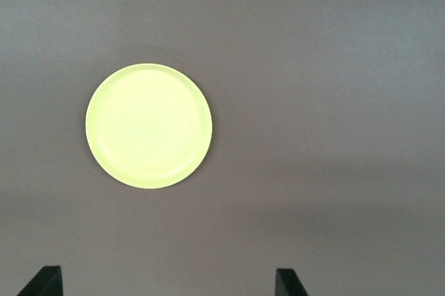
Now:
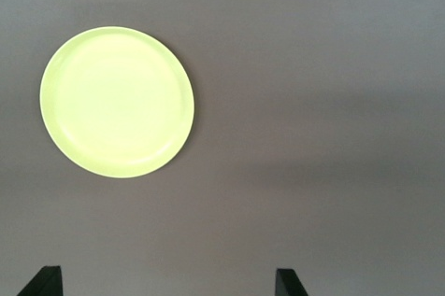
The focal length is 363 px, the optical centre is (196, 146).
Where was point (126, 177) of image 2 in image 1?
[148, 188]
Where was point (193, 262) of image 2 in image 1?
[198, 271]
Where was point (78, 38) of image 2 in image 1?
[124, 70]
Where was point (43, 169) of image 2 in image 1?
[76, 177]
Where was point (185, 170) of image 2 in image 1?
[198, 187]
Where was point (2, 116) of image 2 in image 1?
[49, 128]
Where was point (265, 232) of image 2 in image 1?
[262, 247]
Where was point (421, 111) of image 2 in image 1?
[394, 151]
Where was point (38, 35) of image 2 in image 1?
[90, 65]
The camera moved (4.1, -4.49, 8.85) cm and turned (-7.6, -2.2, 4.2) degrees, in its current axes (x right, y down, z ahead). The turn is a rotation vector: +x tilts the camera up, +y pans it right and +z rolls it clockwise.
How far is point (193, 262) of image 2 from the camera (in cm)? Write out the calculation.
Same point in image 1: (198, 271)
Lens distortion: small
Corrected for the turn = (198, 271) rotated by (7.6, 2.2, -4.2) degrees = (219, 218)
Shift in y = 218 − 262 = -44 px
Pixels from centre = 218 − 146 = 72 px
Depth = (focal length × move down − pixels from centre × move ahead) ÷ shift = (363 × (-4.49) − 72 × 8.85) ÷ (-44) = (-1629.87 − 637.2) ÷ (-44) = -2267.07 ÷ (-44) = 51.5 cm
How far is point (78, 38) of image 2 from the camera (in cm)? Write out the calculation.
Same point in image 1: (124, 70)
Lens distortion: small
Corrected for the turn = (124, 70) rotated by (7.6, 2.2, -4.2) degrees = (129, 24)
Shift in x = 129 − 78 = 51 px
Pixels from centre = 129 − 196 = -67 px
Depth = (focal length × move right − pixels from centre × move ahead) ÷ shift = (363 × 4.1 − (-67) × 8.85) ÷ 51 = (1488.3 − (-592.95)) ÷ 51 = 2081.25 ÷ 51 = 40.8 cm
